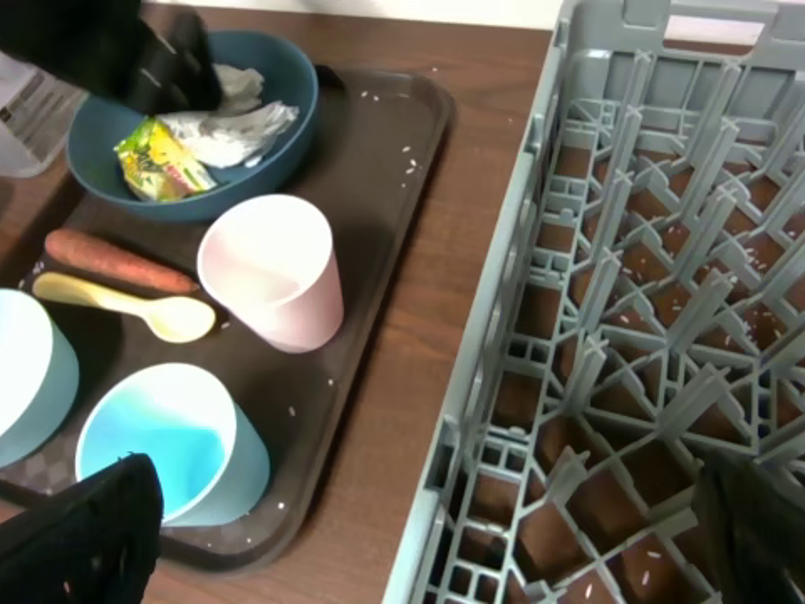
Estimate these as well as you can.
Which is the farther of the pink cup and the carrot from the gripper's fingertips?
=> the carrot
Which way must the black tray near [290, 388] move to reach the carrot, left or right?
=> left
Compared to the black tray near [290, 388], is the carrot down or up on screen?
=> up
